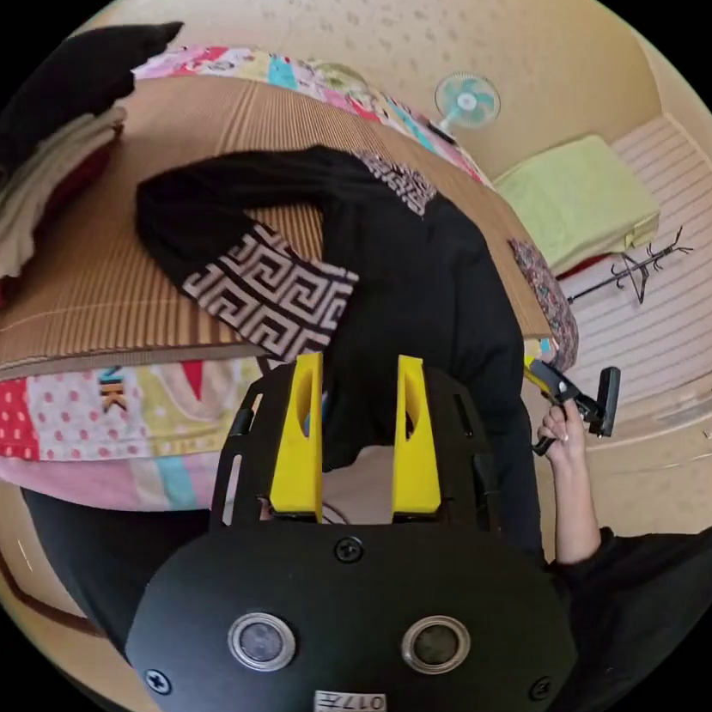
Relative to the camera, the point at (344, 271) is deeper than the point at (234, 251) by 48mm.
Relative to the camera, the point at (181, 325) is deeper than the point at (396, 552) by 103mm.
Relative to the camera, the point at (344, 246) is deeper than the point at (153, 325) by 114mm.
